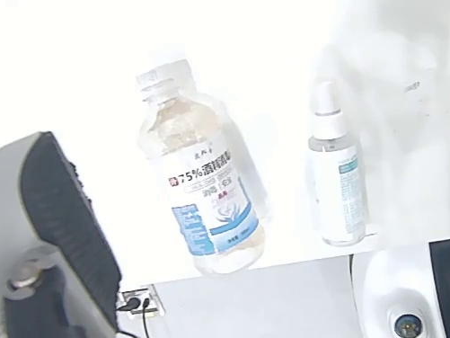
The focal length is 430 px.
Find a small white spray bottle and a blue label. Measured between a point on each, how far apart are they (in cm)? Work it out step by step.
Small white spray bottle: at (339, 183), depth ≈ 34.8 cm
Blue label: at (202, 183), depth ≈ 33.6 cm
Difference across the image ≈ 10.9 cm
Depth difference = 34.8 - 33.6 = 1.2 cm
Total distance = √(difference across the image² + depth difference²) = √(10.9² + 1.2²) = 11.0 cm
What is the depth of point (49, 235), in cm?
9.5
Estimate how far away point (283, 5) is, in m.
0.34
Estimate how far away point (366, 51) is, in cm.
34.7
